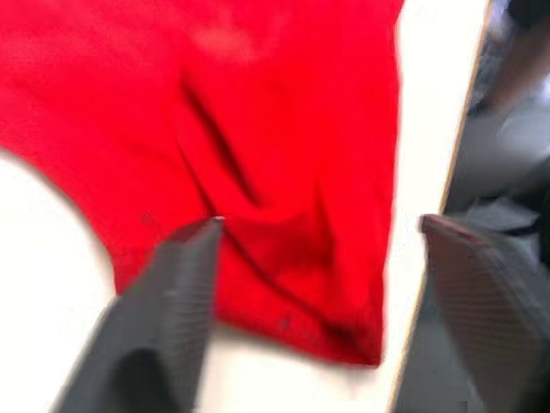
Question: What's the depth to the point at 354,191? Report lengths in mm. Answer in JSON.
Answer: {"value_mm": 148}

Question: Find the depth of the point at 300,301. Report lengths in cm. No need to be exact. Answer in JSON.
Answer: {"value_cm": 13}

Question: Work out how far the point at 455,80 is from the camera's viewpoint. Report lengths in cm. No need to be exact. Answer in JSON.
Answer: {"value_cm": 22}

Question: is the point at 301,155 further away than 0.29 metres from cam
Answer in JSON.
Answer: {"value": false}

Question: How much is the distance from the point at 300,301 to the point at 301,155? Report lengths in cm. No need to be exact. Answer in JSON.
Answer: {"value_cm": 6}

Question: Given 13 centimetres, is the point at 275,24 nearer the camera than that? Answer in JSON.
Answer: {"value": false}

